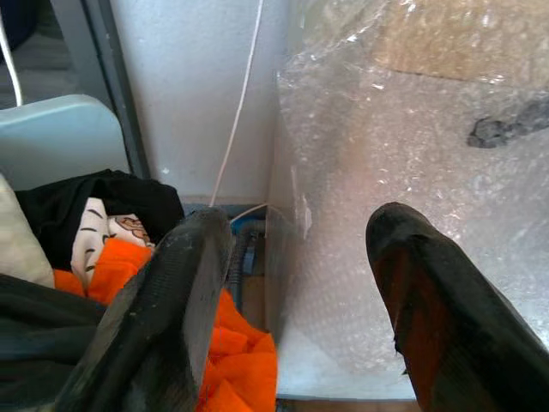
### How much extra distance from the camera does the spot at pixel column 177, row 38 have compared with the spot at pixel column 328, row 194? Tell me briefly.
0.422 meters.

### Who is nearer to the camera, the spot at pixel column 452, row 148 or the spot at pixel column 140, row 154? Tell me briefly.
Closer: the spot at pixel column 452, row 148

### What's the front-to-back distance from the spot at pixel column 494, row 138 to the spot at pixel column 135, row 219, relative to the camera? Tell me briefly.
by 0.091 meters

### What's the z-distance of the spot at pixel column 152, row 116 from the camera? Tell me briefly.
About 0.813 meters from the camera.

